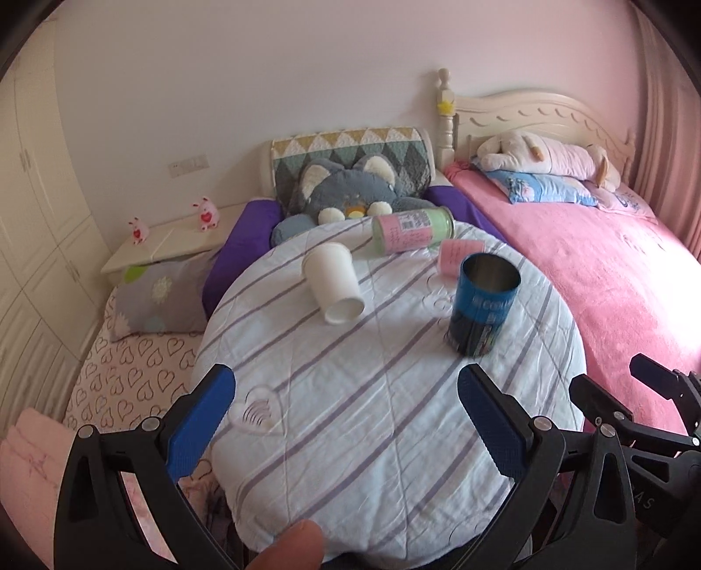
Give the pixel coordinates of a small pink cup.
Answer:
[457,257]

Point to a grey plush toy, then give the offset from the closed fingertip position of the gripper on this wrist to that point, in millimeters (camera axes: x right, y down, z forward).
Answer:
(346, 193), offset (6, -388, 828)

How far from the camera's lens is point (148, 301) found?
920mm

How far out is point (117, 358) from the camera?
849 millimetres

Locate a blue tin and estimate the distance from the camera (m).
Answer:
(482, 307), 0.237 m

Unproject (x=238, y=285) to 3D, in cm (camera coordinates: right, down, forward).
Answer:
(-18.3, -0.6, 43.9)

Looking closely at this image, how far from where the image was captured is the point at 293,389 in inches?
11.23

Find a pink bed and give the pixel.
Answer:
[592,272]

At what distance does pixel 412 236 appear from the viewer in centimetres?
42.4

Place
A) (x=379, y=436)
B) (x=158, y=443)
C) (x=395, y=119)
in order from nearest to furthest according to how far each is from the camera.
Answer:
1. (x=158, y=443)
2. (x=379, y=436)
3. (x=395, y=119)

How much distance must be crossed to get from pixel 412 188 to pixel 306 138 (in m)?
0.52

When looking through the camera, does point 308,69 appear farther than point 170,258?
No

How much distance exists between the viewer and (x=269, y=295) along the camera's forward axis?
1.337ft

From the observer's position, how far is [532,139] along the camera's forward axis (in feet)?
2.96

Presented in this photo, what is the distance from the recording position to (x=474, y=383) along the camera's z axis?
9.6 cm

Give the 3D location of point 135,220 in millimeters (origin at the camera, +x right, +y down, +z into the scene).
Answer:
(-1207, -395, 1173)

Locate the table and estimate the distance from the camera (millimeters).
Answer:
(373, 438), 236 millimeters

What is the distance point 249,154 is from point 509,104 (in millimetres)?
1355

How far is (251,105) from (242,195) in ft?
1.58

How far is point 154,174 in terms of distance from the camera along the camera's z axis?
1152 millimetres

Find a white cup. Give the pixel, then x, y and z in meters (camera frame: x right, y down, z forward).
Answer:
(334, 285), at (-0.013, -0.005, 0.335)

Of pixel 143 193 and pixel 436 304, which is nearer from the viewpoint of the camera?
pixel 436 304

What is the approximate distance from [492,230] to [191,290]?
108.2 centimetres
